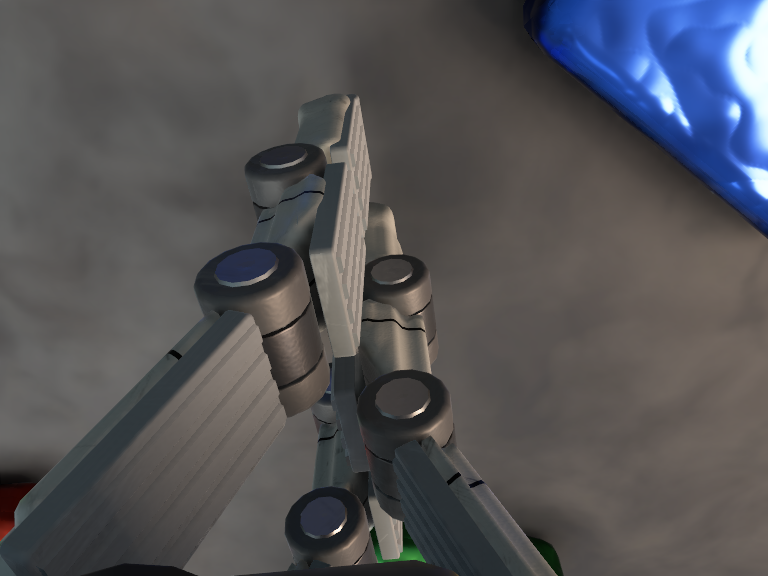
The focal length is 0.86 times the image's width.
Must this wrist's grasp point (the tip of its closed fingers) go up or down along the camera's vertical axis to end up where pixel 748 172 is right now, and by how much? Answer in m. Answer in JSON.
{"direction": "up", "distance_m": 0.022}

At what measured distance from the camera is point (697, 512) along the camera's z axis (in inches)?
10.15

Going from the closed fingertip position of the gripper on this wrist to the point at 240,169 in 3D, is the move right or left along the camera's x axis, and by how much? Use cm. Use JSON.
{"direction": "left", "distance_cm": 3.2}

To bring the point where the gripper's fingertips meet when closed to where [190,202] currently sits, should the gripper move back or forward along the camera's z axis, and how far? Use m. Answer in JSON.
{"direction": "forward", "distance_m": 0.022}

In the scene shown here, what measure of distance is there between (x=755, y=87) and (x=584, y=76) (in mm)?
35

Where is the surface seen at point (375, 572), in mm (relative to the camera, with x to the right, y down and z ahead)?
(0, 11, 25)

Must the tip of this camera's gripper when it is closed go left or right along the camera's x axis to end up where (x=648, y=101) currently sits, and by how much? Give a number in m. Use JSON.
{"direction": "right", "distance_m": 0.060}

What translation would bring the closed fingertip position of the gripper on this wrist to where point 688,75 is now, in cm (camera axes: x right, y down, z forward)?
(6.7, -3.9, -2.0)

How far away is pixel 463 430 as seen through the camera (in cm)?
22.8

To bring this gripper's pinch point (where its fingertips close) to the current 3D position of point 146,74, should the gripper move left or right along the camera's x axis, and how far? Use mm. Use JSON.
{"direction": "left", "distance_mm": 51}

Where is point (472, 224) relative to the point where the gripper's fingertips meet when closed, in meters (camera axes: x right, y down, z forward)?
(0.029, -0.014, 0.028)

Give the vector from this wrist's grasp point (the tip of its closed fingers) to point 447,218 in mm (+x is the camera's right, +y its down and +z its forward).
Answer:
(22, -15, 27)

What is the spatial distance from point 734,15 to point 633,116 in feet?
0.084

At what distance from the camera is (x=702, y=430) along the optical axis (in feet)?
0.760

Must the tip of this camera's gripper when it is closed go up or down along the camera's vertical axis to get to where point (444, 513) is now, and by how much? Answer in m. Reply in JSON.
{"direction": "down", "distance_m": 0.033}

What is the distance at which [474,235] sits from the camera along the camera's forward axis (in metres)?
0.184

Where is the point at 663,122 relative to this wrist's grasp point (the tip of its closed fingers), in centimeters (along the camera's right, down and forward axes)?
(6.4, -3.2, -1.3)

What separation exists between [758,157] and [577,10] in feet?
0.178

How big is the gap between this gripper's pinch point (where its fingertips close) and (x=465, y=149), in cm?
4.4

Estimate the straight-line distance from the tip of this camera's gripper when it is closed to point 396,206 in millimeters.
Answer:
32
